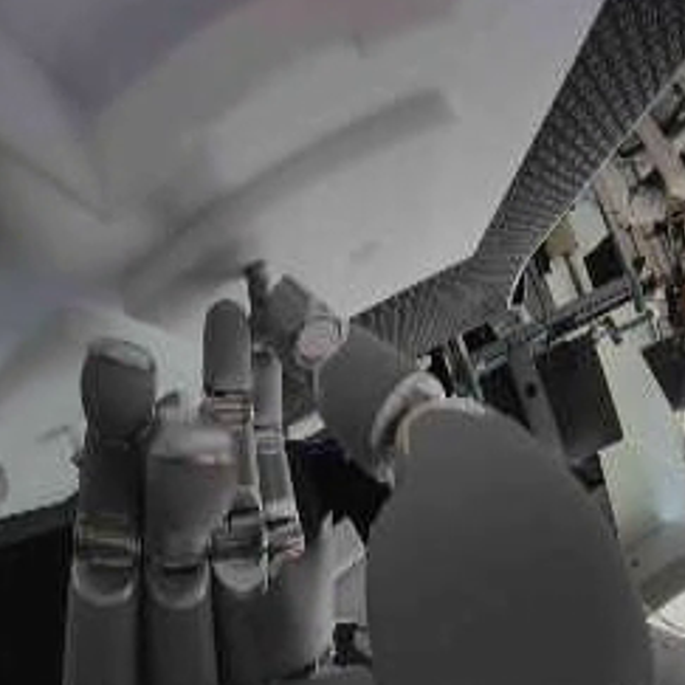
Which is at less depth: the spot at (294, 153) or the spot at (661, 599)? The spot at (294, 153)
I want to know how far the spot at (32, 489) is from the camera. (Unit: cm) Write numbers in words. Twenty centimetres
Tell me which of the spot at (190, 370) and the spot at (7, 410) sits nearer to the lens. The spot at (7, 410)
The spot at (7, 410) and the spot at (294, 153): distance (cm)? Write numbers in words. Thirteen centimetres
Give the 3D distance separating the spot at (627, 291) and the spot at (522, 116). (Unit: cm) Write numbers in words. One hundred twenty-three centimetres
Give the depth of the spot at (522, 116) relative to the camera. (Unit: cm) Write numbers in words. Thirteen centimetres
